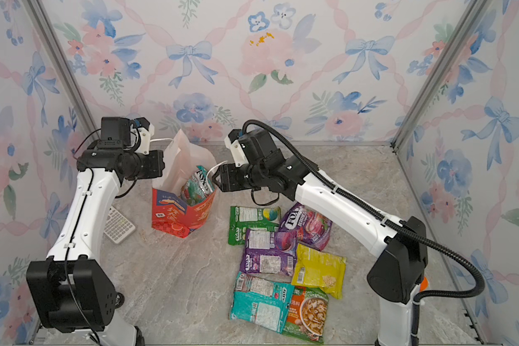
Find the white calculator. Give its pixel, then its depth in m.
(118, 227), 0.980 m
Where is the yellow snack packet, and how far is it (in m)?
(312, 265), 0.882 m
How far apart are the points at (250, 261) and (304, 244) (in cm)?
17.6
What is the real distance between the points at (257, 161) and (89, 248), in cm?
35.6
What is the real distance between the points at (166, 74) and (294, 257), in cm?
71.3
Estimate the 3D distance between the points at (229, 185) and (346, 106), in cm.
65.5
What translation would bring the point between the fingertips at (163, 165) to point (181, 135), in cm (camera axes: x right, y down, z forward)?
3.9, -8.8, 5.2
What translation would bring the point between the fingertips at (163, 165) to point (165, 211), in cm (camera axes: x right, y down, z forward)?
-0.3, 12.9, 4.0
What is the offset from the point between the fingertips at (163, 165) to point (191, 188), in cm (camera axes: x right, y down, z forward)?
6.0, 6.6, 11.6
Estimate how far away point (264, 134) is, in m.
0.631
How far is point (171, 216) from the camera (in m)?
0.929
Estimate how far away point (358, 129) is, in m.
1.227
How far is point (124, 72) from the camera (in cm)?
102.8
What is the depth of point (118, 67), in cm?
101.8
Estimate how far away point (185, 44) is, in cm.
96.2
